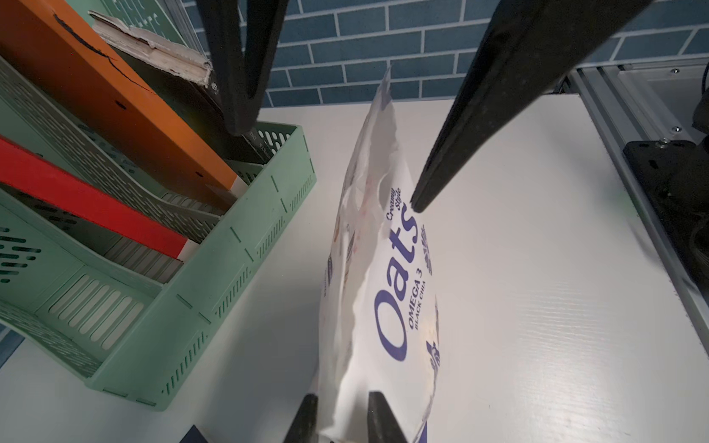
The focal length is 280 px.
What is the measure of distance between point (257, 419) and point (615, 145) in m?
0.533

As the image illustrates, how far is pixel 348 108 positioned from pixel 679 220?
0.487 meters

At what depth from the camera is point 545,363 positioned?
0.823 feet

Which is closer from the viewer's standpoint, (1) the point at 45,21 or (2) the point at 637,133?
(1) the point at 45,21

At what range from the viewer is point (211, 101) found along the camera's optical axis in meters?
0.249

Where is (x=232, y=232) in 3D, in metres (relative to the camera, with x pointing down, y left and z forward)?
(0.011, 0.126, 0.288)

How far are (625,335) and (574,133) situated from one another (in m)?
0.287

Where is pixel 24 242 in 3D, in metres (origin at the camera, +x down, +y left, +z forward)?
(0.021, 0.379, 0.310)

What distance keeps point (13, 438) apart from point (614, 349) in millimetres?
577

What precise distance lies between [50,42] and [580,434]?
444 mm

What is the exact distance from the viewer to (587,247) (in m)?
0.315

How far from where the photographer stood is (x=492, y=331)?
271mm

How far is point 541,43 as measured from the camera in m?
0.064

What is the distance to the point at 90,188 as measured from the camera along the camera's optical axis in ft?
0.600

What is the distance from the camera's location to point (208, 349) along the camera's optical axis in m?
0.290

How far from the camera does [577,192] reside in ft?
1.193

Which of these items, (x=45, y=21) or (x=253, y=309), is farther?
(x=253, y=309)

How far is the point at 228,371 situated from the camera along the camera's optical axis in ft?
0.898

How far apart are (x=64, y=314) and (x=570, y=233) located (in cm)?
60.5

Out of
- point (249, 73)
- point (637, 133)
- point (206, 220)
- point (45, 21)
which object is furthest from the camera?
point (637, 133)

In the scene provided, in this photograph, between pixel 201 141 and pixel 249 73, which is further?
pixel 201 141

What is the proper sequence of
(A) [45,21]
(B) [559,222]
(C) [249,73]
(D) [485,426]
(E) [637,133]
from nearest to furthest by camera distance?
1. (C) [249,73]
2. (A) [45,21]
3. (D) [485,426]
4. (B) [559,222]
5. (E) [637,133]

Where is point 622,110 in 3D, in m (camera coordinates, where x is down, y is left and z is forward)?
(-0.153, -0.396, 0.447)
